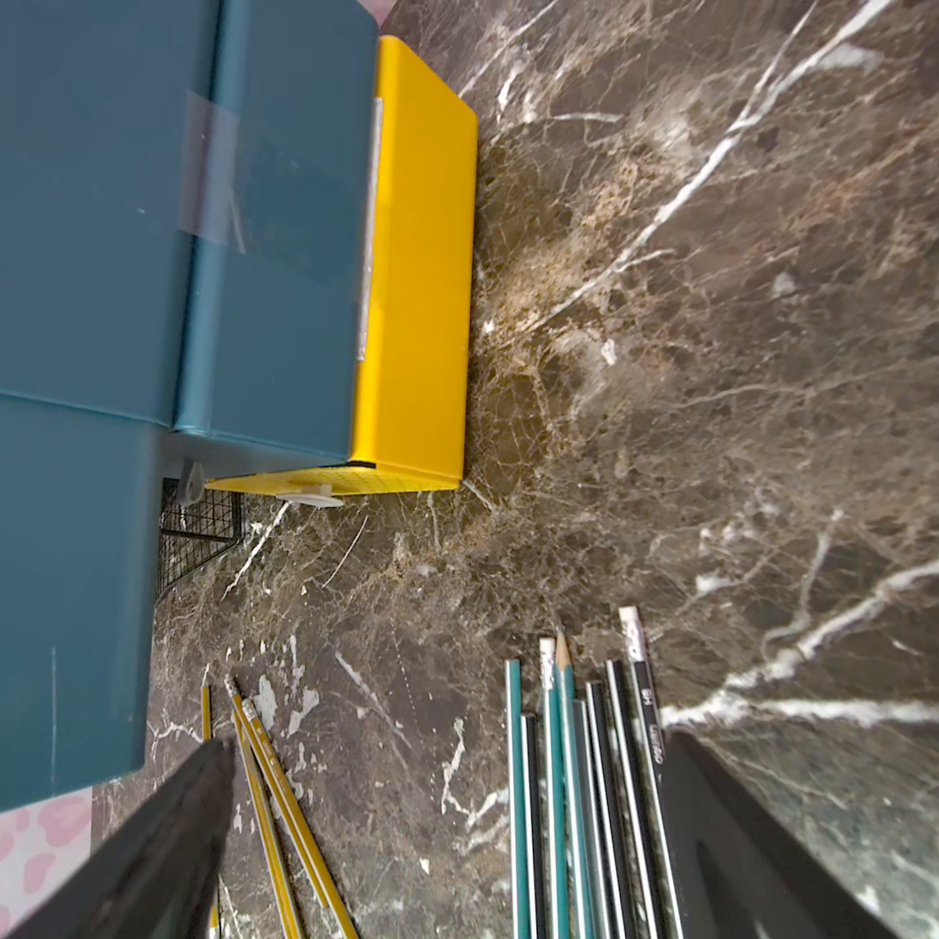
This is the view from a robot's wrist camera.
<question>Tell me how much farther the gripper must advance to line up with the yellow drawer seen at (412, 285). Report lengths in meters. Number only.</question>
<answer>0.208</answer>
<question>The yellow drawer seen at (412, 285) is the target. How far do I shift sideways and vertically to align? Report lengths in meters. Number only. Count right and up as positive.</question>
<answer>-0.013, 0.048</answer>
